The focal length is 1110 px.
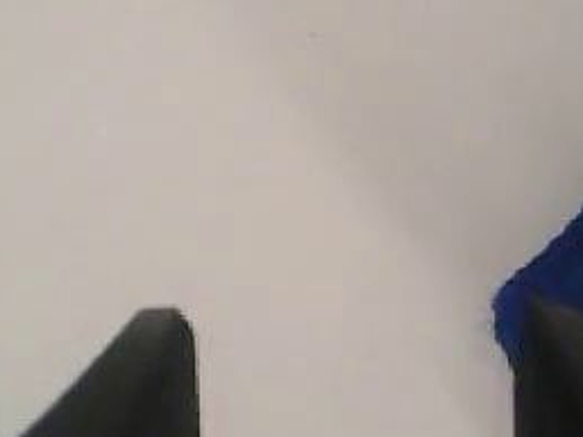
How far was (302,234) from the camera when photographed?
0.233 m

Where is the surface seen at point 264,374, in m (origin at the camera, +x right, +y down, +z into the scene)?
(-0.005, 0.031, 0.229)

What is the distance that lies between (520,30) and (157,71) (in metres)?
0.092

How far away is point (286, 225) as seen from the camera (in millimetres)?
236

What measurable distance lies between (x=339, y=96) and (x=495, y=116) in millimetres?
37

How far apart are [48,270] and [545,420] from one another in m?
0.181

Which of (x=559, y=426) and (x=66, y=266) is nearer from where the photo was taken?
(x=559, y=426)

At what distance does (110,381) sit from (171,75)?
0.173 meters

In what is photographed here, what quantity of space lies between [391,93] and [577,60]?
4.0 centimetres

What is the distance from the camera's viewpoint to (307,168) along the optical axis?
23.7 cm

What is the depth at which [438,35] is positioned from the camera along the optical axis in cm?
23.0

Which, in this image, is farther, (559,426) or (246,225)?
(246,225)

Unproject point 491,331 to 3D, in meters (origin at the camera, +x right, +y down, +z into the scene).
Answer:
(0.037, 0.021, 0.207)

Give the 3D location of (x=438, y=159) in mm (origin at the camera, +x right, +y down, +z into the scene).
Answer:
(29, -12, 221)

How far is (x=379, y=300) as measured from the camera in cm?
22.0

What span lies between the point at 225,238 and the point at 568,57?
0.082m

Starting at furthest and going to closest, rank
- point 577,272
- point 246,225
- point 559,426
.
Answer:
point 246,225, point 577,272, point 559,426

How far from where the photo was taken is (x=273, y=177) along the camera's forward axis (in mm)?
241

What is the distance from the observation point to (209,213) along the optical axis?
24.7 centimetres

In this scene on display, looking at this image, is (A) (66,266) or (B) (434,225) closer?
(B) (434,225)

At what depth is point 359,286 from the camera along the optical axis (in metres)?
0.223

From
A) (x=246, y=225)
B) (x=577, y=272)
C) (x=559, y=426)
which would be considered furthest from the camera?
(x=246, y=225)

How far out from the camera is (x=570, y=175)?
20.6 cm
